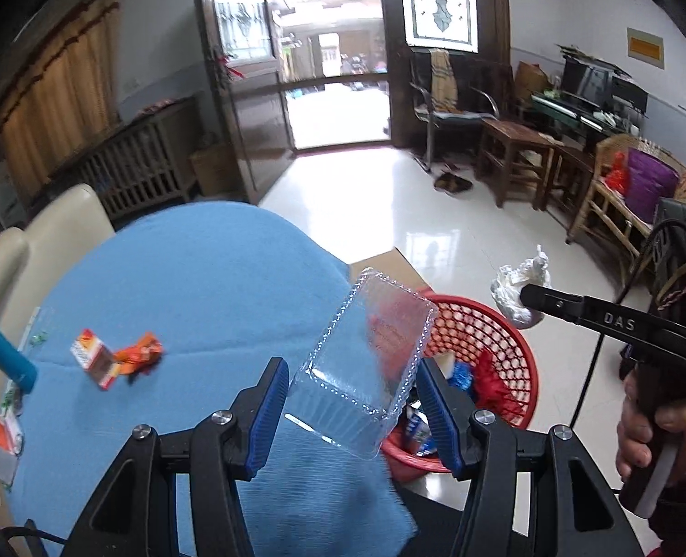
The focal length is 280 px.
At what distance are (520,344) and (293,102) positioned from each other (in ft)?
8.888

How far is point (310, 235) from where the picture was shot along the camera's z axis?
1.501m

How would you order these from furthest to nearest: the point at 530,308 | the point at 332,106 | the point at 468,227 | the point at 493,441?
the point at 332,106 > the point at 468,227 > the point at 530,308 > the point at 493,441

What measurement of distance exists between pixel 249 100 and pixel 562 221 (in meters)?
2.174

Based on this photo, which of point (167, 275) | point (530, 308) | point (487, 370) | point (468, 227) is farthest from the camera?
point (468, 227)

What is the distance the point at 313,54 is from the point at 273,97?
0.666m

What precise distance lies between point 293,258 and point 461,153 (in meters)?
2.403

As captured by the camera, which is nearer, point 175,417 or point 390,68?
point 175,417

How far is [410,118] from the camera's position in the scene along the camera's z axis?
7.024ft

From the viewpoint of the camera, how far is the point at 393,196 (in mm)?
1723

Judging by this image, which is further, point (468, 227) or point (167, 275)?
point (468, 227)

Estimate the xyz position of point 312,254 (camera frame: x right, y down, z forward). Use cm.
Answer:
(-4.3, -3.5, 40.2)

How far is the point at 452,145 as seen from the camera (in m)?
2.175

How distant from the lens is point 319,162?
7.427ft

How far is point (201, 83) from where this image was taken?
1728 mm

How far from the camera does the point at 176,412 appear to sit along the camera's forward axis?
0.794 ft

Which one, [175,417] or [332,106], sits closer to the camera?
[175,417]

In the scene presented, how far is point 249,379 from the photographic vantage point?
26.8 cm

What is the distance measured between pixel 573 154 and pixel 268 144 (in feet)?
6.681

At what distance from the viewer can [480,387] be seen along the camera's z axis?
0.340 metres

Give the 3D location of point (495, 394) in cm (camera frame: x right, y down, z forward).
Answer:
(20.8, 15.7, 32.2)

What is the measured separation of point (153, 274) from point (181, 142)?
187.6cm

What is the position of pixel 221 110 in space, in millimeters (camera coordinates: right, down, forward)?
(-686, -952, 1270)
